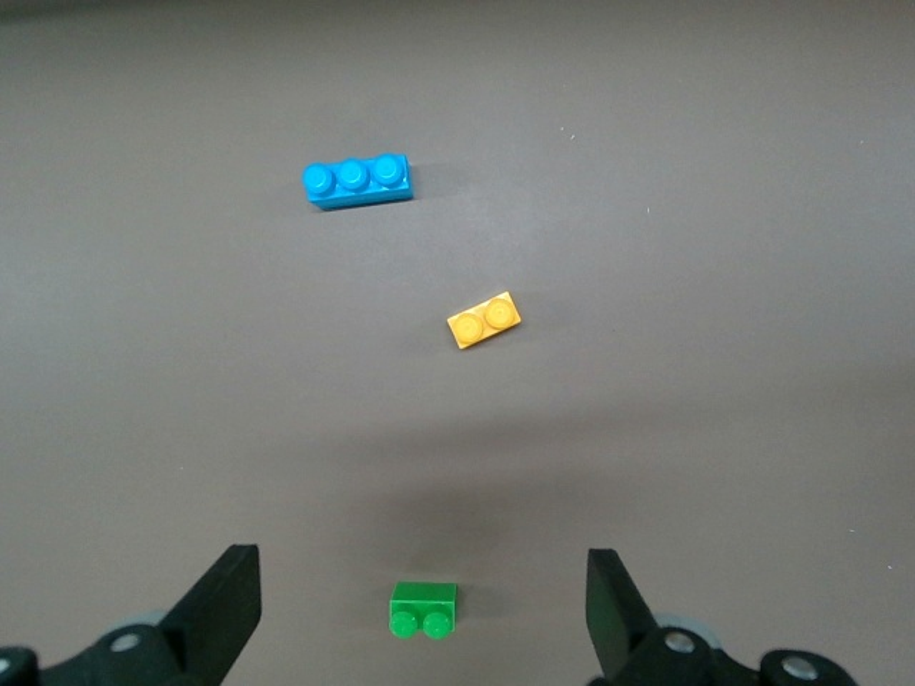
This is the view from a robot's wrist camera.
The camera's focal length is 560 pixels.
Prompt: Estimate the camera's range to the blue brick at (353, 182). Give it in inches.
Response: 19.4

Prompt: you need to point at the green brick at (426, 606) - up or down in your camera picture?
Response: down

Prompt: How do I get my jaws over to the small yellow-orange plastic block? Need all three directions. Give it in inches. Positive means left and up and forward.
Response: -1.5, +2.5, +13.6

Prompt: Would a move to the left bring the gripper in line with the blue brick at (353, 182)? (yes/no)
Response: Yes

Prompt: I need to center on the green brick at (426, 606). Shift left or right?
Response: left

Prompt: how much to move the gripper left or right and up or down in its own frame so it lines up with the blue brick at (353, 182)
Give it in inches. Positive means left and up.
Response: +3.4, +7.2

